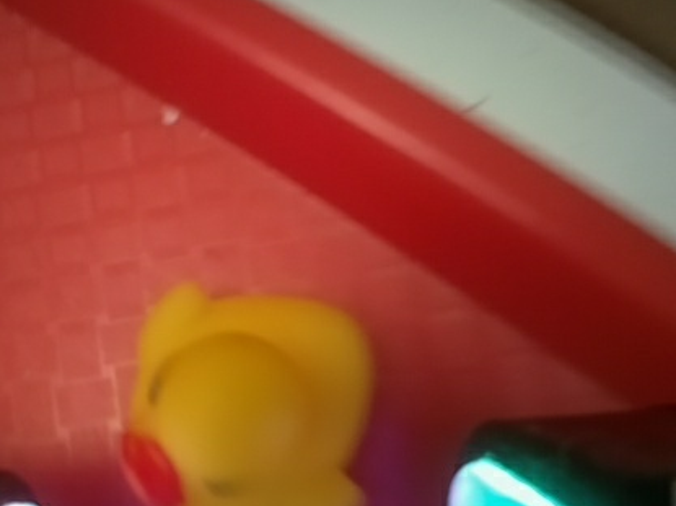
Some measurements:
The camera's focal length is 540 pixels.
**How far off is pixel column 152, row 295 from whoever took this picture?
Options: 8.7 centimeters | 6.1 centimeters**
8.7 centimeters

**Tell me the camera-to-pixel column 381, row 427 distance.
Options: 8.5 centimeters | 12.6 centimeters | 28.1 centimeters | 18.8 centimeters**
8.5 centimeters

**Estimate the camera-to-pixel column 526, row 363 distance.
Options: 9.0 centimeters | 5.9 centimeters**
9.0 centimeters

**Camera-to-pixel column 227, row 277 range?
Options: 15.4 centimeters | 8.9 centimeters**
8.9 centimeters

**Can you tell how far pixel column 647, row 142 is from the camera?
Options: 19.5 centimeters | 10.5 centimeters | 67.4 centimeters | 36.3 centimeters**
10.5 centimeters

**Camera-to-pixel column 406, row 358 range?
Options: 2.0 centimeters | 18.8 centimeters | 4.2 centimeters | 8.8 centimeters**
8.8 centimeters

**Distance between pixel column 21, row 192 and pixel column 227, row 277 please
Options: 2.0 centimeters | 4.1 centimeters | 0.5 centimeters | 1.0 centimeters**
4.1 centimeters

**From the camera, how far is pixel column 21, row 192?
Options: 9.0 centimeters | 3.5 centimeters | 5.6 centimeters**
9.0 centimeters

